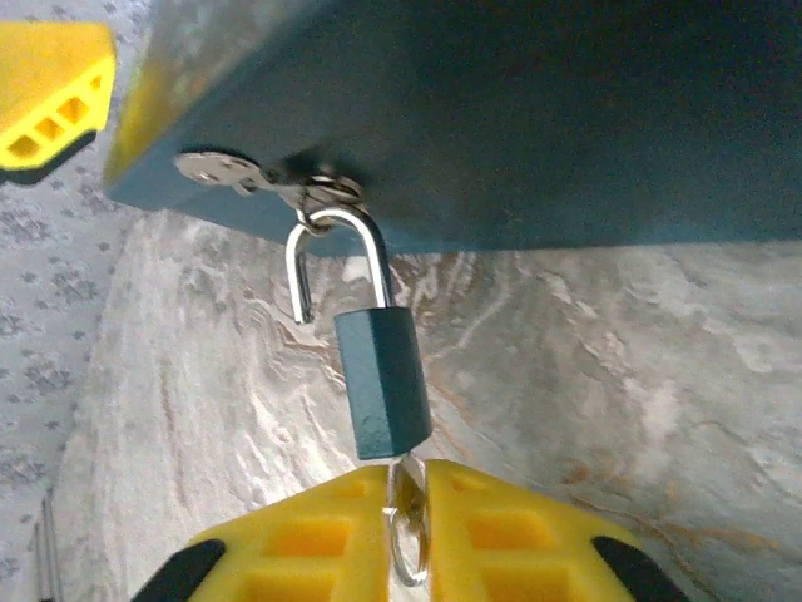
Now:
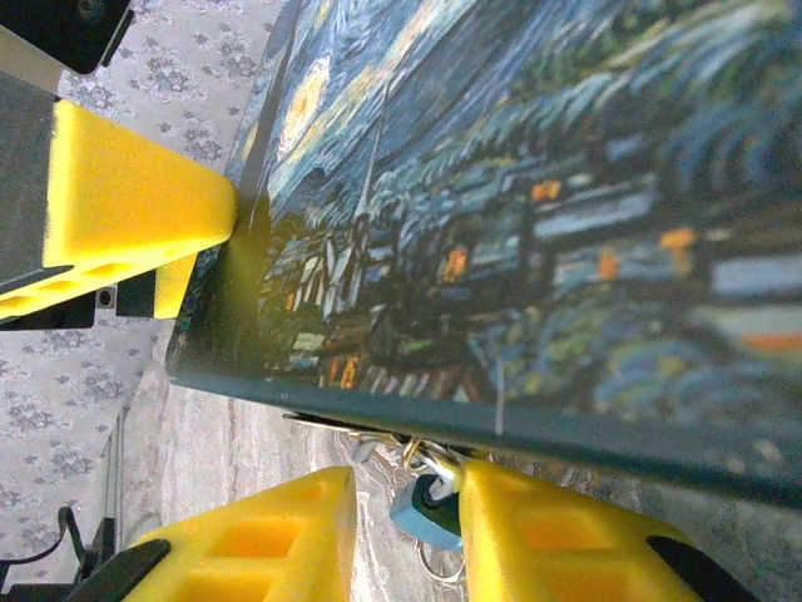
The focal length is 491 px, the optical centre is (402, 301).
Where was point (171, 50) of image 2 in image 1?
hidden
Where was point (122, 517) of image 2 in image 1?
[61, 590]
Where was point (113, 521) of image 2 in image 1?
[51, 600]
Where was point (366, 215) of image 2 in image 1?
out of view
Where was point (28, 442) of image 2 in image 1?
out of view
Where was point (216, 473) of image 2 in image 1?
[159, 472]
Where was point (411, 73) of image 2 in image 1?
out of view
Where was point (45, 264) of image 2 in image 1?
out of view
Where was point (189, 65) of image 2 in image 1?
hidden
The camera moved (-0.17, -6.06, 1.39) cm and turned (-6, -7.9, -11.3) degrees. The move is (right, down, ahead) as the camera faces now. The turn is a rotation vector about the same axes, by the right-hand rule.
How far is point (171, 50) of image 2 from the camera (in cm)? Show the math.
Same point in image 1: hidden, so can't triangulate
Depth: about 58.5 cm
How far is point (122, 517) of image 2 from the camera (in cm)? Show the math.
Same point in image 1: (61, 590)
Lens distortion: small
With the camera's turn undone = (61, 590) rotated by (6, 7.9, 11.3) degrees = (127, 449)
Shift in y = 449 - 517 = -68 px
Pixels from centre = 449 - 301 = 148 px
Depth = (focal length * move down - pixels from centre * move ahead) / shift = (491 * (-6.06) - 148 * 1.39) / (-68) = (-2975.46 - 205.72) / (-68) = -3181.18 / (-68) = 46.8 cm
